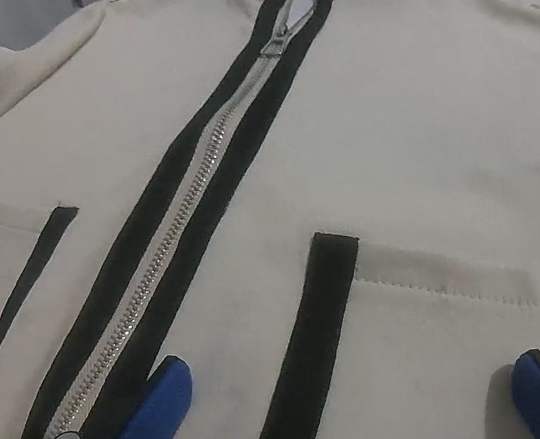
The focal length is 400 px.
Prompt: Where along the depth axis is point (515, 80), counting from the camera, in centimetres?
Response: Looks like 17.1 cm.

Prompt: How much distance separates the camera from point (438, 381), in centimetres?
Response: Its depth is about 9.7 cm.

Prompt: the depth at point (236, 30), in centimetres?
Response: 24.2 cm.

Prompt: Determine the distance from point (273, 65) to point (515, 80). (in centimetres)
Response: 13.0 cm or so.

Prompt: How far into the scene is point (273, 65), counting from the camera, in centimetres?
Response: Somewhere near 20.7 cm.

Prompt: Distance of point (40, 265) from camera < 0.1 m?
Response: No

